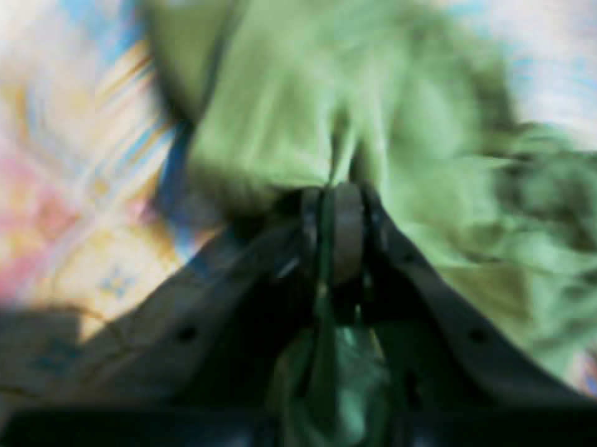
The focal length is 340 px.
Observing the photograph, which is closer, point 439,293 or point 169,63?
point 439,293

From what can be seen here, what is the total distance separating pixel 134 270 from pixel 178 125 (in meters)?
0.06

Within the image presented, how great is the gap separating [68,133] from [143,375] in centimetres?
10.0

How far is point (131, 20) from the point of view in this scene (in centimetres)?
13.9

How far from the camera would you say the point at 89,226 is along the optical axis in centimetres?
12.6

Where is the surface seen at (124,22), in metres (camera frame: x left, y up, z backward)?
(0.065, 0.076, -0.137)

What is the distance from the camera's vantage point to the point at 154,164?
13.8 cm

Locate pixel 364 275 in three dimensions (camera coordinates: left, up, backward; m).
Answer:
(-0.020, -0.015, -0.097)

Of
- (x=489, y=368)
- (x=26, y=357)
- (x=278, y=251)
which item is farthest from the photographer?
(x=26, y=357)

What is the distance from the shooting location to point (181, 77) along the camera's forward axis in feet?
0.44

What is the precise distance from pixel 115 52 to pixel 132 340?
10.6cm

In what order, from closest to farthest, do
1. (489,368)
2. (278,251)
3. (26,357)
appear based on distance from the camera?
(489,368)
(278,251)
(26,357)

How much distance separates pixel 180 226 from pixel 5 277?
5.2cm

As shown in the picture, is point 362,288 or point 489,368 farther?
point 362,288

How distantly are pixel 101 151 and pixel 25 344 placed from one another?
0.07m

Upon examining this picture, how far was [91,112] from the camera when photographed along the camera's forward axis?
0.13 m

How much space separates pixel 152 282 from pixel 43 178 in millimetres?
48

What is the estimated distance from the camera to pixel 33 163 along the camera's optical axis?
120 millimetres

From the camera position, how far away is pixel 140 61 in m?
0.14

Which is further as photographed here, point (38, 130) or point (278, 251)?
point (38, 130)

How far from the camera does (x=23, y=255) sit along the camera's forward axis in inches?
4.57

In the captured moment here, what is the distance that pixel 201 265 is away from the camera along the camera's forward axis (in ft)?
0.45

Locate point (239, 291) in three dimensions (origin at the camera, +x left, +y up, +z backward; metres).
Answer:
(0.013, -0.015, -0.079)
